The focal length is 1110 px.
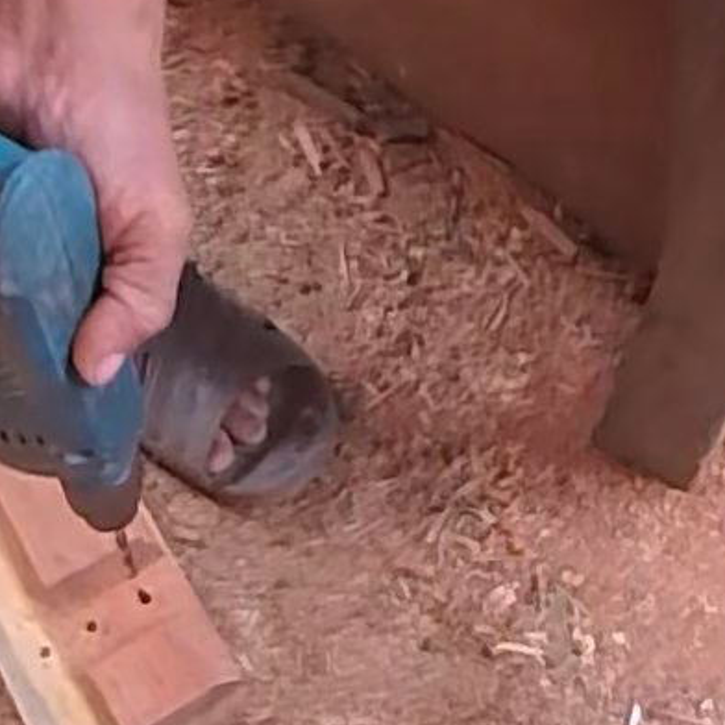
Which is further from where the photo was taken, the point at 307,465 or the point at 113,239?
the point at 307,465

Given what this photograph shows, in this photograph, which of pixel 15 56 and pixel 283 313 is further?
pixel 283 313

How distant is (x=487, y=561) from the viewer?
626 millimetres

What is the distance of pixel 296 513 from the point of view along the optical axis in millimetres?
663

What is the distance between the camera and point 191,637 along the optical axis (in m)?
0.568

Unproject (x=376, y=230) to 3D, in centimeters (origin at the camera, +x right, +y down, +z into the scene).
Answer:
(1.0, -9.3, 78.2)

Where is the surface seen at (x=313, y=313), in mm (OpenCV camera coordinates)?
(-33, -33, 754)

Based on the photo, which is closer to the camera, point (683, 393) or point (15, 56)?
point (15, 56)

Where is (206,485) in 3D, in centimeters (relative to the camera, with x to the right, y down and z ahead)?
(-9.3, 7.3, 66.2)

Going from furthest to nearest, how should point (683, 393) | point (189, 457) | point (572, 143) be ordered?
1. point (572, 143)
2. point (189, 457)
3. point (683, 393)

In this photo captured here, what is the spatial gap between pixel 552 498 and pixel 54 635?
0.286m

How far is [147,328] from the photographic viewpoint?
0.381m

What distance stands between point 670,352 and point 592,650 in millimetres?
165

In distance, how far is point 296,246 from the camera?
2.565 feet

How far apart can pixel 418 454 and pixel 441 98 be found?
27.8 cm

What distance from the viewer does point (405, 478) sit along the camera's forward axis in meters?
0.669

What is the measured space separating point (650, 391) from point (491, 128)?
271 millimetres

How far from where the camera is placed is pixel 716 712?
0.566 meters

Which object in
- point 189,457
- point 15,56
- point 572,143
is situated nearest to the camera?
point 15,56

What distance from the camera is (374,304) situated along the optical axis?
75.2cm

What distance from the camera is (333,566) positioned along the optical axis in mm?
639

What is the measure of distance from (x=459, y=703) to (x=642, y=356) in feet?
0.686

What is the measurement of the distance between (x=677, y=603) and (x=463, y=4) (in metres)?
0.437
